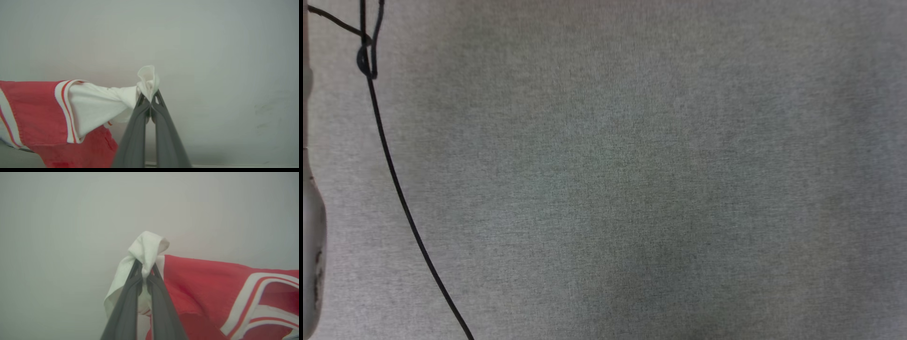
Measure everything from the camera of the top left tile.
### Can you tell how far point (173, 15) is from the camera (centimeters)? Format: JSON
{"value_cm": 26.1}

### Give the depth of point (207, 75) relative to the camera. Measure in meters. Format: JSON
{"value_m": 0.314}

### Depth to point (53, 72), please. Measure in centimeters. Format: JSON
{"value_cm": 34.5}

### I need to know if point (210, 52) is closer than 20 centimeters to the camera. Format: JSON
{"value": false}

